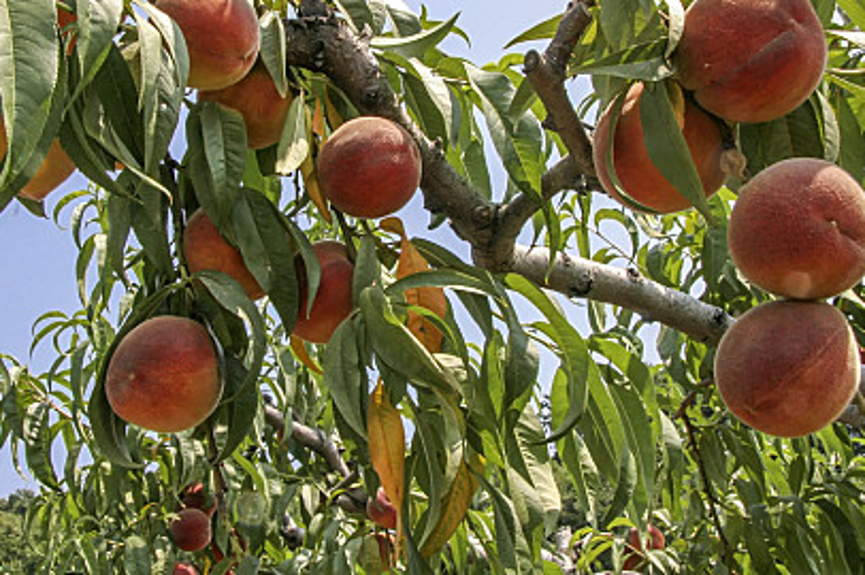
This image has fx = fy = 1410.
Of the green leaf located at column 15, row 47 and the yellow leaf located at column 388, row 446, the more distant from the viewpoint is the yellow leaf.
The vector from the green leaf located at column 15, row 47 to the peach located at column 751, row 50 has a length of 37.3cm.
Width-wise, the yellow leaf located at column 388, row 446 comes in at 2.2cm.
